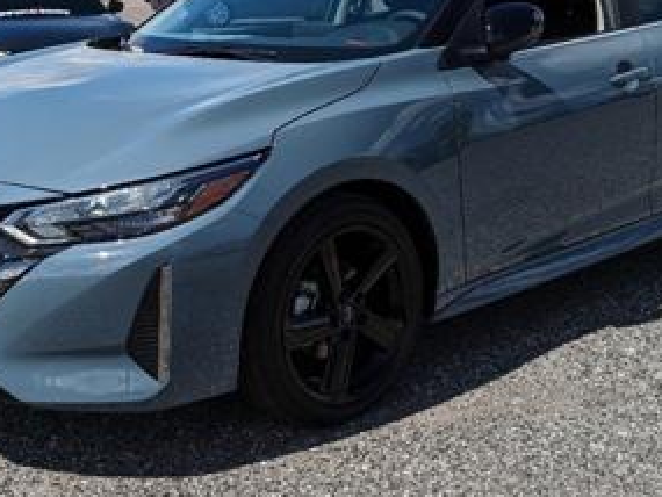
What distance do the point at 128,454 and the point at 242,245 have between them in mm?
780

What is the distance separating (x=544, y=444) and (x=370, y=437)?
52 cm

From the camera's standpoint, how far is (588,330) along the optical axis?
4314 mm

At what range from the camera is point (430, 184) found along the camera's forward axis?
11.7 ft

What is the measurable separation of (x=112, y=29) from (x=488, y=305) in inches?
259

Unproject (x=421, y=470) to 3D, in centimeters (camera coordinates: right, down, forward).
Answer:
(26, 62, 328)

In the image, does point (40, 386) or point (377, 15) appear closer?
point (40, 386)

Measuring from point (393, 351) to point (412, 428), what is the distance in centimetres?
25

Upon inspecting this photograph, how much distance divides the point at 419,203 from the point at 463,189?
0.70 feet

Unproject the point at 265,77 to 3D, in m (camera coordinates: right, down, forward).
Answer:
(-0.20, -0.53, 3.48)

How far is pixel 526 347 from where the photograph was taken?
417cm

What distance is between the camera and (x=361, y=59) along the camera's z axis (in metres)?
3.62

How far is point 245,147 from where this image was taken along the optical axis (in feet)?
10.3

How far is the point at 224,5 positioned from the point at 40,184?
1682mm

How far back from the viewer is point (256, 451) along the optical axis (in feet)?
11.2

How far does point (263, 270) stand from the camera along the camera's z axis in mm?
3184

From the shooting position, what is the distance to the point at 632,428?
3.51 meters

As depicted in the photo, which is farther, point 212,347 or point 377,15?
point 377,15

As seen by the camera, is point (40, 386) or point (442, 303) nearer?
point (40, 386)

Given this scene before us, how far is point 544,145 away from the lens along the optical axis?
396cm

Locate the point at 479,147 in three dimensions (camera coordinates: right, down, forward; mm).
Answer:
(489, -333, 3716)
